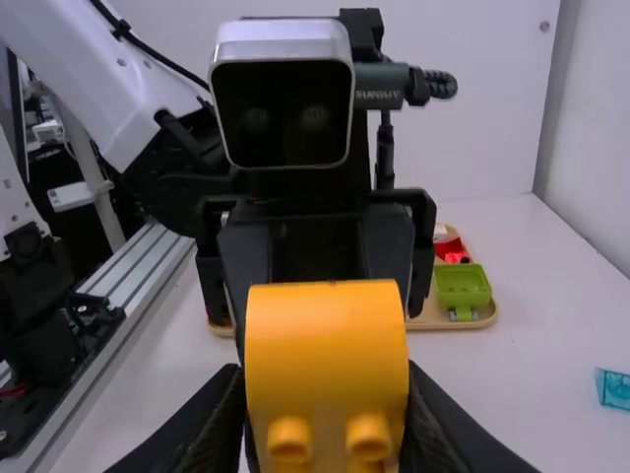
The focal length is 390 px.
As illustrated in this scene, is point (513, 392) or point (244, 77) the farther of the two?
point (513, 392)

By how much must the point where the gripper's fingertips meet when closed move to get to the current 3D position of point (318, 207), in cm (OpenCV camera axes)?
(0.0, -4.8, 5.8)

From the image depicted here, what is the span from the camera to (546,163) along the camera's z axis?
0.768 meters

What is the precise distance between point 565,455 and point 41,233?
506 mm

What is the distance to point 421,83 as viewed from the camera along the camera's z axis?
12.6 cm

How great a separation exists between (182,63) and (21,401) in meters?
0.580

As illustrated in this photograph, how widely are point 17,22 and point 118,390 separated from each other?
37.6 cm

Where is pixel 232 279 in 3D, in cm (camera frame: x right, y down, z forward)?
(-2.7, 1.2, 12.6)

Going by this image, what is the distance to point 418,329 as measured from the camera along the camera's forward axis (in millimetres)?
474

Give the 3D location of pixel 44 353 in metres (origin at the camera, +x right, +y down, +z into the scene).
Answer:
(-0.276, 0.114, 0.388)

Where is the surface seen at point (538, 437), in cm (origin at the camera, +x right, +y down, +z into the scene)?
(19.8, 17.4, 34.0)

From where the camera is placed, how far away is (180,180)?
0.743ft

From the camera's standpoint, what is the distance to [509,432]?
0.347 meters

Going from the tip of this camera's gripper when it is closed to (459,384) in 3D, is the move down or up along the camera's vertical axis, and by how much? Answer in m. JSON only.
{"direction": "down", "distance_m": 0.114}

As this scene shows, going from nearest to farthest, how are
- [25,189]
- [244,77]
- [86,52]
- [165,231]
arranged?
[244,77] < [86,52] < [25,189] < [165,231]

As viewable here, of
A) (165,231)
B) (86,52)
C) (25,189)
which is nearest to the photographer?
(86,52)

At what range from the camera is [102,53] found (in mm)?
217

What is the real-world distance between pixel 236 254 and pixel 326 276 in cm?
4.1

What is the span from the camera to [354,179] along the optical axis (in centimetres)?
16.0

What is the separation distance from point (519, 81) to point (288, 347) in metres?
0.786

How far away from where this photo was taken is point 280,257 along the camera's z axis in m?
0.149

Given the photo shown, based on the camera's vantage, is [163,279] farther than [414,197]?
Yes

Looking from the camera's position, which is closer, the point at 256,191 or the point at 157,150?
the point at 256,191

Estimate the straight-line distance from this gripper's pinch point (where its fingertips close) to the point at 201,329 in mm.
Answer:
463

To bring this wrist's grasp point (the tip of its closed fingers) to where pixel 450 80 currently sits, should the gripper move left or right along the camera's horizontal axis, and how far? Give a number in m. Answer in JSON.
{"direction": "right", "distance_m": 0.045}

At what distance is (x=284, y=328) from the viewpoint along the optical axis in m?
0.080

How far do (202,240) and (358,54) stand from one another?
0.307 ft
